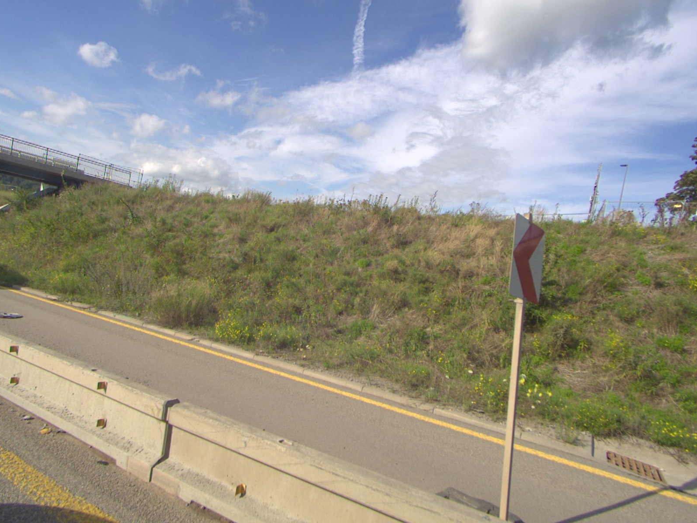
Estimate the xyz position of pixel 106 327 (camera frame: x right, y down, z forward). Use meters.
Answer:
(-4.48, 1.16, 7.78)

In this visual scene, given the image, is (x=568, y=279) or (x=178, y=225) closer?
(x=568, y=279)

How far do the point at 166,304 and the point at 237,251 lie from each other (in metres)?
5.82

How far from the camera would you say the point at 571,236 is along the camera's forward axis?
12.4 metres

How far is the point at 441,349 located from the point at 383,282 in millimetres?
3066

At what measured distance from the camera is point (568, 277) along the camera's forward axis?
33.8 feet

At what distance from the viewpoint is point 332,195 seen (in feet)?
62.7

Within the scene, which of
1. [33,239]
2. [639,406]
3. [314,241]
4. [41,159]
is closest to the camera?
[639,406]

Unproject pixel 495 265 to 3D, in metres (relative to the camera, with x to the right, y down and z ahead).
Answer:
(3.71, 0.09, 10.98)

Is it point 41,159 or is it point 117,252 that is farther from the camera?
point 41,159

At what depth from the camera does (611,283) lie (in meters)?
9.79

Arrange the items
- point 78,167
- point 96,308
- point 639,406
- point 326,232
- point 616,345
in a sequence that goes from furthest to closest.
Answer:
point 78,167
point 326,232
point 96,308
point 616,345
point 639,406

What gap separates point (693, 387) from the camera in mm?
7162

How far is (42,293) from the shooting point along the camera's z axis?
1073 cm

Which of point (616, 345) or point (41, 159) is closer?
point (616, 345)

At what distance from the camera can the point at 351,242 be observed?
14.1 meters

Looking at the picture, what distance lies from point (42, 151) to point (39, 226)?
1866 centimetres

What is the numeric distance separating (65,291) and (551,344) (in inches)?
450

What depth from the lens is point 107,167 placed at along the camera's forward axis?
39.7m

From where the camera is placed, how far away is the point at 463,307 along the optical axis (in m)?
9.89

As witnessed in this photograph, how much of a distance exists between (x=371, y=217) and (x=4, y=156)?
33.3m

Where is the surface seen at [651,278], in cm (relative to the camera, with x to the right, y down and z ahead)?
(668, 36, 972)

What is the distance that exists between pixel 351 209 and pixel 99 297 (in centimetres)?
963
